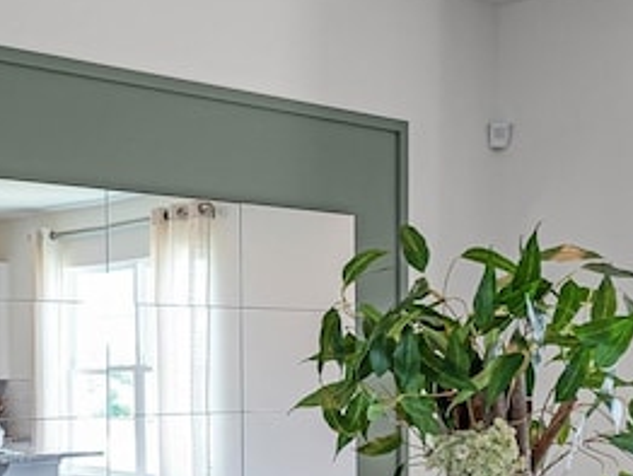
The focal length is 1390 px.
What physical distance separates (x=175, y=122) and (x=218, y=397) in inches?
30.0

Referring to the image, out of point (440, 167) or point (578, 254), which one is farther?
point (440, 167)

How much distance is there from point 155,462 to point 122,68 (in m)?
1.04

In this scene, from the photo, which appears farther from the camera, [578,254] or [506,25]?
[506,25]

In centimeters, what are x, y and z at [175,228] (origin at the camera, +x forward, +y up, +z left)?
(377, 2, 38)

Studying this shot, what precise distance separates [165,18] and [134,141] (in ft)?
1.15

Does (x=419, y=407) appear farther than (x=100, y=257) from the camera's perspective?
No

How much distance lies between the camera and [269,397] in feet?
13.1

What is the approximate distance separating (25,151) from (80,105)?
0.20m

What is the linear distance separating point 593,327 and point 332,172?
6.37 feet

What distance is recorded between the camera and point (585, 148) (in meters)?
4.41

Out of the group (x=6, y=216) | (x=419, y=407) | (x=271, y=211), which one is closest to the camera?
(x=419, y=407)

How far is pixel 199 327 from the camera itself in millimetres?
3824

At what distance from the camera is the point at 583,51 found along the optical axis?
4454mm

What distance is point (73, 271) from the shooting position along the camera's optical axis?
3.55m

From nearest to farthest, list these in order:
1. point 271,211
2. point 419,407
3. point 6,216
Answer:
point 419,407 → point 6,216 → point 271,211

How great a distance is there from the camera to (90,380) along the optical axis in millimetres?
3577

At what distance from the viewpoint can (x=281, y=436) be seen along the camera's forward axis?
13.2 feet

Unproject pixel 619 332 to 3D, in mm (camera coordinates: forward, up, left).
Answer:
(2351, -161, -520)

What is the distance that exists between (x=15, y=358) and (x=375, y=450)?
4.01 ft

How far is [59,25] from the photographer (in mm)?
3579

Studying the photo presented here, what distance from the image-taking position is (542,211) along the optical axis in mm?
4527

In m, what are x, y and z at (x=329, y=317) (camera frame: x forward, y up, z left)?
(2.49, -0.14, -0.02)
